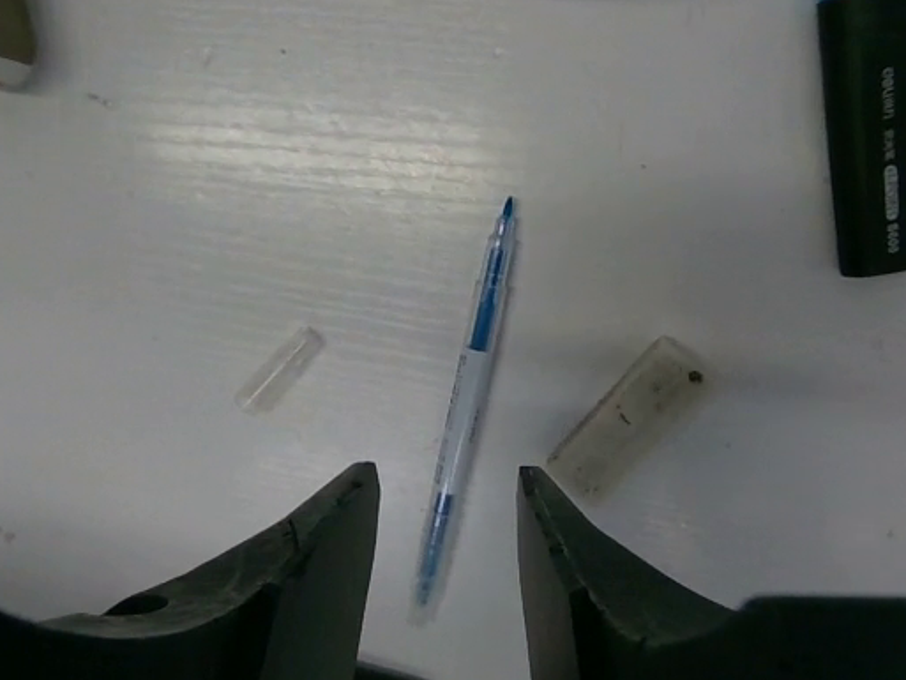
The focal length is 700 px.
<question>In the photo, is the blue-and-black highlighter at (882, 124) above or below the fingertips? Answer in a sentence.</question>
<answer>The blue-and-black highlighter at (882, 124) appears above the fingertips in the photo.</answer>
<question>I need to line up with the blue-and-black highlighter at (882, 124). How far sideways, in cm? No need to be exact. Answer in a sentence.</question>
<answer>To be in line with the blue-and-black highlighter at (882, 124), the fingertips should slide 11 cm to the right.</answer>
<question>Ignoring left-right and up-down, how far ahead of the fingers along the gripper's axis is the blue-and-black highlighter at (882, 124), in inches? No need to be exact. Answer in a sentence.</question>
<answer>The fingertips would draw level with the blue-and-black highlighter at (882, 124) after a forward move of 3 in.</answer>
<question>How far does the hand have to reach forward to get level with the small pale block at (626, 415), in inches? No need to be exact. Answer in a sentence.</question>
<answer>The gripper's remaining advance to be level with the small pale block at (626, 415) is 2 in.</answer>
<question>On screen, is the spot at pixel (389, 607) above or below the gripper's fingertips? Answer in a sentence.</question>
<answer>In the 2D image, the spot at pixel (389, 607) is below the gripper's fingertips.</answer>
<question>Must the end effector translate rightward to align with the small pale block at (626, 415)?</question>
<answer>Yes</answer>
